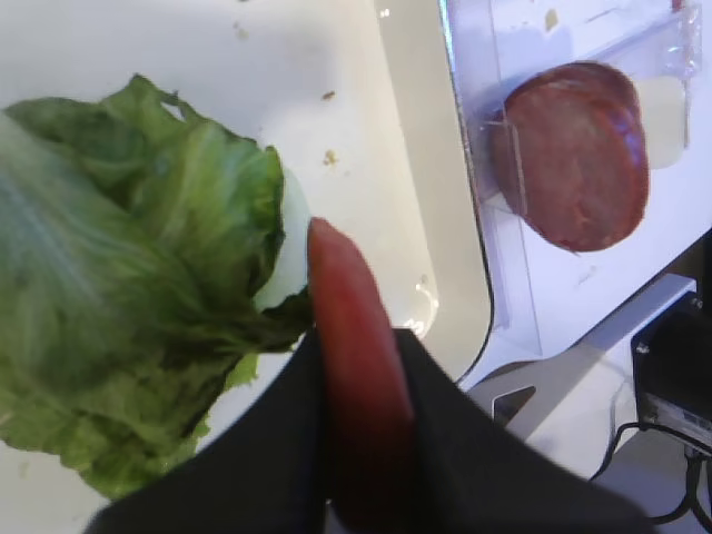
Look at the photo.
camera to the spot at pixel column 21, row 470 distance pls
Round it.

The camera depth at the spot at pixel column 21, row 470 is 17 centimetres.

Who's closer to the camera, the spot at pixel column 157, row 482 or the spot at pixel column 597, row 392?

Comparing the spot at pixel column 157, row 482 with the spot at pixel column 597, row 392, the nearer to the camera is the spot at pixel column 157, row 482.

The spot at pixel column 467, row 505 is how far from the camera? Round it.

The estimated depth of the spot at pixel column 467, row 505 from the camera is 6 centimetres.

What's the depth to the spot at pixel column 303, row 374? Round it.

The distance from the camera to the spot at pixel column 303, row 374 is 9 centimetres.

